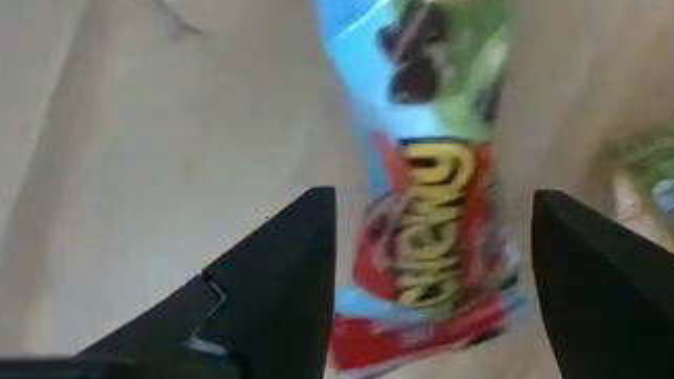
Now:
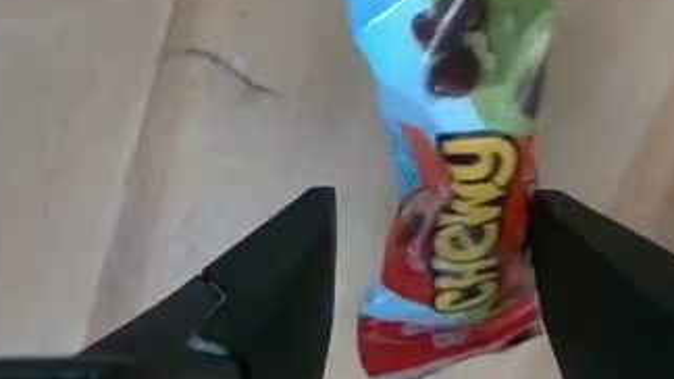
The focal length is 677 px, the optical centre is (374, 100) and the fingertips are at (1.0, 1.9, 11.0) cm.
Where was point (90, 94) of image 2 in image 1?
[17, 18]
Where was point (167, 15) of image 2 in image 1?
out of view
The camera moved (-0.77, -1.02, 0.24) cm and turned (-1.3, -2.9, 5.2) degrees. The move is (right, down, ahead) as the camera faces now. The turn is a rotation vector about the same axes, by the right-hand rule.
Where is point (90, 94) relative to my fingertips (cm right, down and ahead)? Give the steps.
In image 1: (17, 18)
Lens distortion: small
With the camera's turn undone = (17, 18) rotated by (1.3, 2.9, -5.2) degrees = (52, 35)
Parallax in y = 35 − 94 = -59 px
Pixels from centre = 35 − 100 = -65 px
Depth = (focal length × move down − pixels from centre × move ahead) ÷ parallax = (677 × (-1.02) − (-65) × 0.24) ÷ (-59) = (-690.54 − (-15.6)) ÷ (-59) = -674.94 ÷ (-59) = 11.4 cm
Right of the camera = (x − centre x) × depth ÷ focal length = (90 − 374) × 11.4 ÷ 677 = -4.8 cm
Down from the camera = (y − centre y) × depth ÷ focal length = (94 − 100) × 11.4 ÷ 677 = -0.1 cm
Offset = (right, down, depth) − fingertips = (-4.8, -0.1, 11.4) − (1.0, 1.9, 11.0) = (-5.8, -2.0, 0.4) cm
If I closed now, would that point be between the fingertips? no
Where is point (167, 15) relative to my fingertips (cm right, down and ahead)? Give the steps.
In image 1: out of view, so can't triangulate
Depth by eye ≈ 11.2 cm
Right of the camera = (x − centre x) × depth ÷ focal length = (167 − 374) × 11.2 ÷ 677 = -3.4 cm
Down from the camera = (y − centre y) × depth ÷ focal length = (15 − 100) × 11.2 ÷ 677 = -1.4 cm
Offset = (right, down, depth) − fingertips = (-3.4, -1.4, 11.2) − (1.0, 1.9, 11.0) = (-4.4, -3.3, 0.2) cm
If I closed now, would that point be between the fingertips? no
